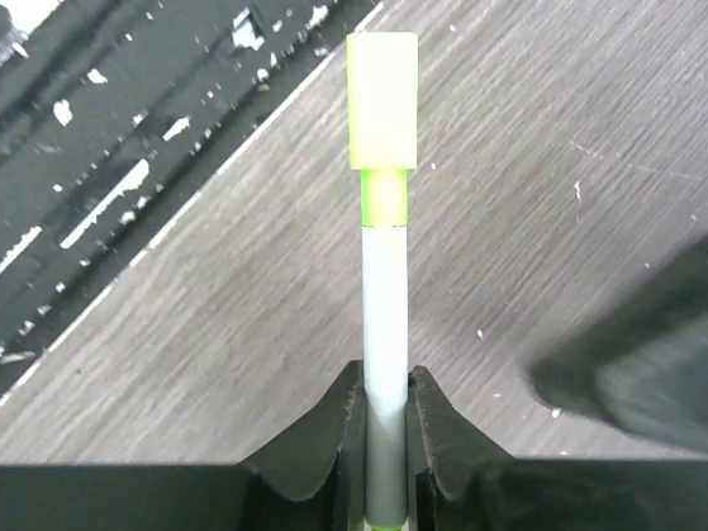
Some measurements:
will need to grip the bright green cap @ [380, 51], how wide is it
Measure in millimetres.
13 millimetres
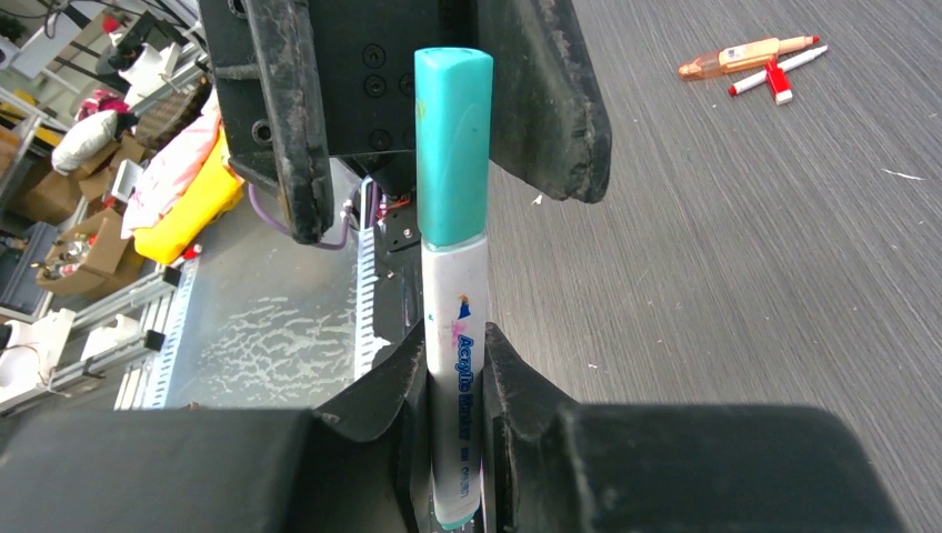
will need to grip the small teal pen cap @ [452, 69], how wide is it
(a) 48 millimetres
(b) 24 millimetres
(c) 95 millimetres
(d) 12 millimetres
d
